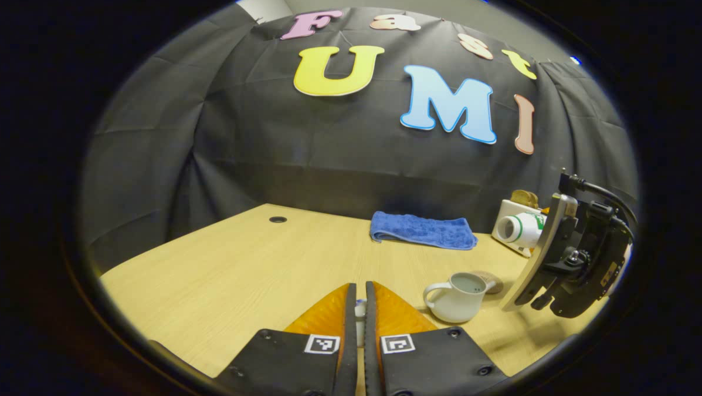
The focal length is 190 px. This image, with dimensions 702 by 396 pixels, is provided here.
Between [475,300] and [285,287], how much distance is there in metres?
0.286

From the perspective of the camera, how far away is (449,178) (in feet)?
1.937

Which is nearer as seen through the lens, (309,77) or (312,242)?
(312,242)

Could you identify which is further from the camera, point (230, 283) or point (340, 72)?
point (340, 72)

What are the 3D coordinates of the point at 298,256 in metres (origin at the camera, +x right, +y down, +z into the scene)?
(-0.110, 0.137, 0.364)

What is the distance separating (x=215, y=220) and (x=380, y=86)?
3.050ft

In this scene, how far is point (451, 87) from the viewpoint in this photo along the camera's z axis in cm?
52.8

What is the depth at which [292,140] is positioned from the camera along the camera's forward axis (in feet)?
2.032

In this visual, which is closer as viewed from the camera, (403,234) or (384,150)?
(403,234)

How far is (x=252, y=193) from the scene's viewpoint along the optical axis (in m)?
0.697

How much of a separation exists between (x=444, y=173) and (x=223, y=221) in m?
0.749

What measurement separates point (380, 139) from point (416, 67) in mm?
402

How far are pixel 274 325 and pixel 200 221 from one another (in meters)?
0.740

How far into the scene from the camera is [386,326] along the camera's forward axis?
0.074 meters

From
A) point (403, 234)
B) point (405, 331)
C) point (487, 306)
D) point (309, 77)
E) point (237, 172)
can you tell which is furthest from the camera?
point (237, 172)

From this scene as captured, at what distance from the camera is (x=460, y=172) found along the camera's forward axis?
58.1 cm

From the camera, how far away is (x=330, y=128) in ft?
2.004

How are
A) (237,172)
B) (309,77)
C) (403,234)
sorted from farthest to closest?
(237,172)
(309,77)
(403,234)

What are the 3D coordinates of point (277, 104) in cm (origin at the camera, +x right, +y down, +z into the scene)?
(-27.3, -39.4, 57.8)

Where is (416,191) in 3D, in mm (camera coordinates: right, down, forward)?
(223, -25, 617)

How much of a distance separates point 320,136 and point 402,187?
346 millimetres

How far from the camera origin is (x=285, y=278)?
28.0 cm

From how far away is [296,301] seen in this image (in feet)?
0.752
